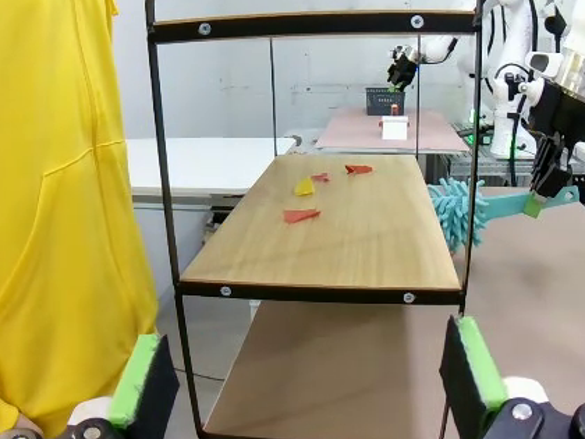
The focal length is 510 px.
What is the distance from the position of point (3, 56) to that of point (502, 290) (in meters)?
0.647

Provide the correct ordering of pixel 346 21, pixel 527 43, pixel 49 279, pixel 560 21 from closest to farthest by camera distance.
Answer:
pixel 346 21 < pixel 49 279 < pixel 527 43 < pixel 560 21

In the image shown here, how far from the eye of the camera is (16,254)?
0.423 m

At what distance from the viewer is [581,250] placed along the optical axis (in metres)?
0.747

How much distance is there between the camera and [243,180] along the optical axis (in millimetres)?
1202

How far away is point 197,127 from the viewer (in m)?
3.011

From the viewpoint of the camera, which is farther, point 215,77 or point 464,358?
point 215,77

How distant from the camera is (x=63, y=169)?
46.8 cm

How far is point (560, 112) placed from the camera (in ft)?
1.845

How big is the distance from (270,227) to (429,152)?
1.568 meters

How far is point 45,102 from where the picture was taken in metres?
0.430

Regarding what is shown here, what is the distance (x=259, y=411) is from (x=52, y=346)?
224mm

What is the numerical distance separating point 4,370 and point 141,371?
15.93 inches

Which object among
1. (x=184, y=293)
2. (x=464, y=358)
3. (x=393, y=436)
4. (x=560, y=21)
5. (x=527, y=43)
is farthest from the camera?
(x=560, y=21)

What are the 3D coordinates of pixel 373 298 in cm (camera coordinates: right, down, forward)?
(5.6, 5.5, 34.1)

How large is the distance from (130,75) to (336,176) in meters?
1.814

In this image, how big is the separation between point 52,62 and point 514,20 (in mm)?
1806

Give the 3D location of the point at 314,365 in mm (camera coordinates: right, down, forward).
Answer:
(24, 154, 517)

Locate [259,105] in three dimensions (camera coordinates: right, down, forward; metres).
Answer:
(-0.236, -0.833, 3.615)

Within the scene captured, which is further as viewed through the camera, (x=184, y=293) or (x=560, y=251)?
(x=560, y=251)

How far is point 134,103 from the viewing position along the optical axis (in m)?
2.193

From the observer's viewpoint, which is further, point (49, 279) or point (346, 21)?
point (49, 279)

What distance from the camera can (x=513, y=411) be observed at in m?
0.095
